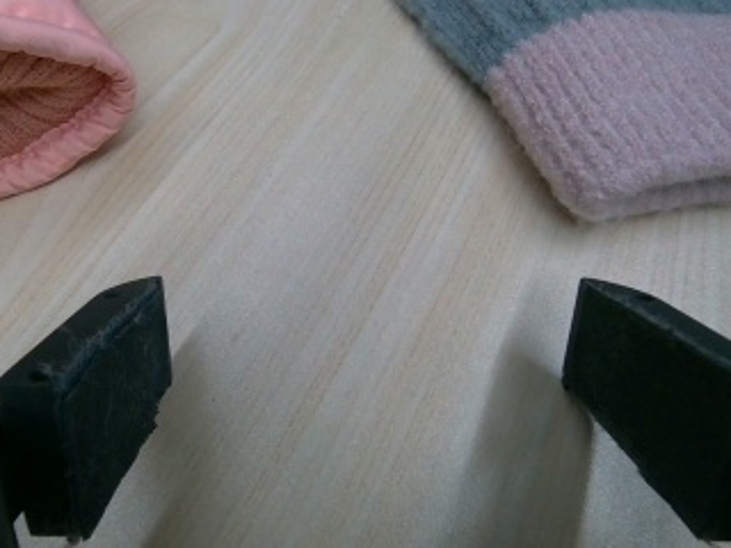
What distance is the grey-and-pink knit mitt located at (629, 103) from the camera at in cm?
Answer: Approx. 12.0 centimeters.
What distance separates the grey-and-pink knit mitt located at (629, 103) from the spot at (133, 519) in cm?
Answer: Approx. 13.7 centimeters.
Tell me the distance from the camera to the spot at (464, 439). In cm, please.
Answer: Approx. 9.9 centimeters.
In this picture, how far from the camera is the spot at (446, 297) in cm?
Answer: Approx. 11.3 centimeters.
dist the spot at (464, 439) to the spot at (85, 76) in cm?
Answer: Approx. 11.2 centimeters.
